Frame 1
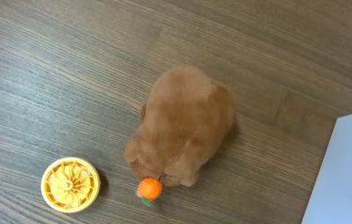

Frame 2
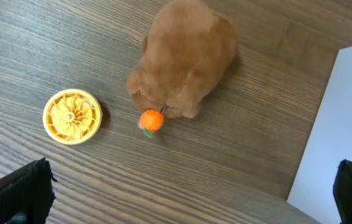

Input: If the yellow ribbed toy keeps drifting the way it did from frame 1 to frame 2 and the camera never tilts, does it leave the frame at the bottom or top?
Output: top
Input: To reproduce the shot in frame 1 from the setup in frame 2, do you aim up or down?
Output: up
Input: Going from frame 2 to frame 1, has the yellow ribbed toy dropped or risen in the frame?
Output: dropped
